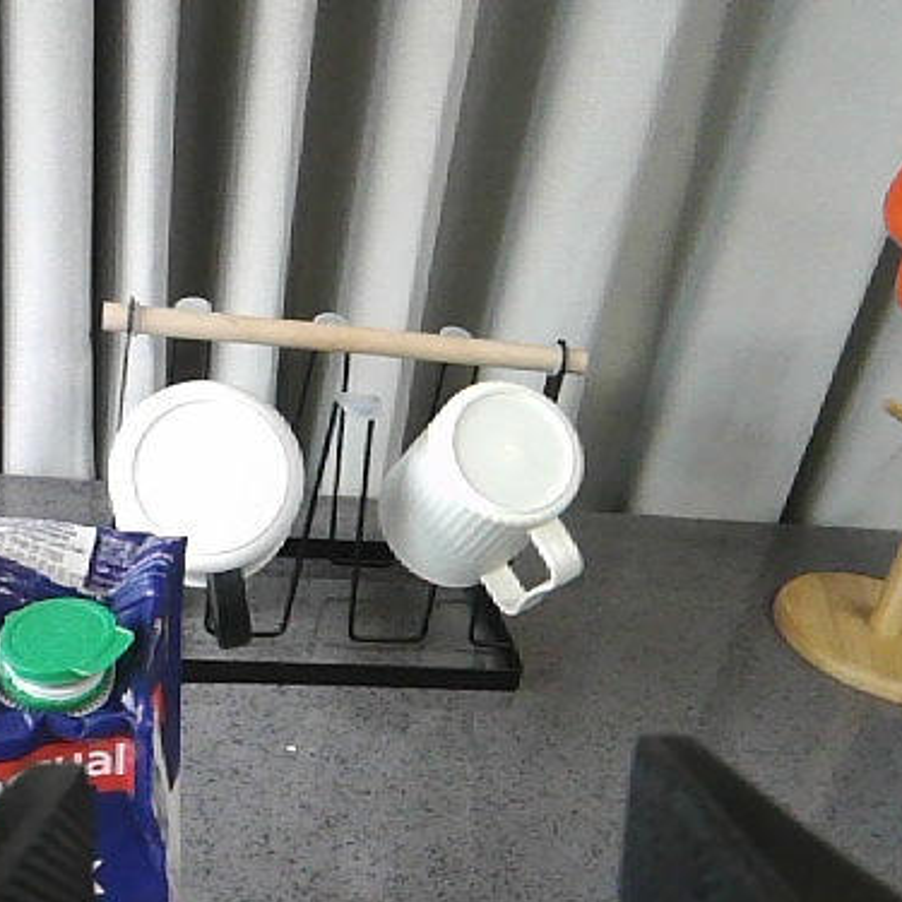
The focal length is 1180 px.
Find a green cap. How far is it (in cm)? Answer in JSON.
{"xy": [61, 648], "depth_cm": 30.9}
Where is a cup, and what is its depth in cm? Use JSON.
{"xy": [477, 491], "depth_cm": 55.3}
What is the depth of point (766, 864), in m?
0.088
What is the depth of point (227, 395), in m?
0.530
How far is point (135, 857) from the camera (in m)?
0.329
